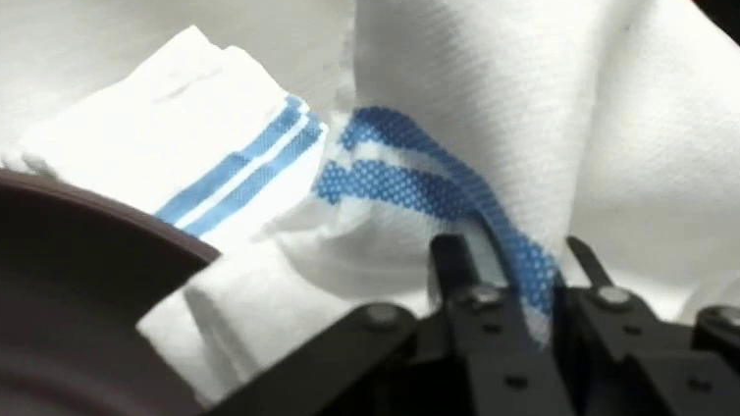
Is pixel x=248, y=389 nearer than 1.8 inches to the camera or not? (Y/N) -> N
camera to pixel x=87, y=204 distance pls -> about 9.6 inches
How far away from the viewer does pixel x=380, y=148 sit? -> about 7.1 inches
